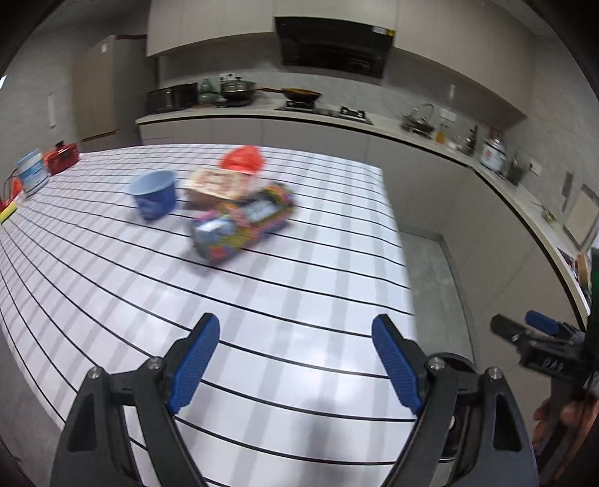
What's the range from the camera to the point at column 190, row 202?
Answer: ~34 centimeters
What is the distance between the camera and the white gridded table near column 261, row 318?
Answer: ~20 centimeters
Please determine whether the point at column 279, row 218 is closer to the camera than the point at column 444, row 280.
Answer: yes
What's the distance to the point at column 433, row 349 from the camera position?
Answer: ~107 centimeters
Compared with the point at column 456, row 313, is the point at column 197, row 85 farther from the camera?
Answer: yes
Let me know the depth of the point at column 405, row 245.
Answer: ~171 centimeters
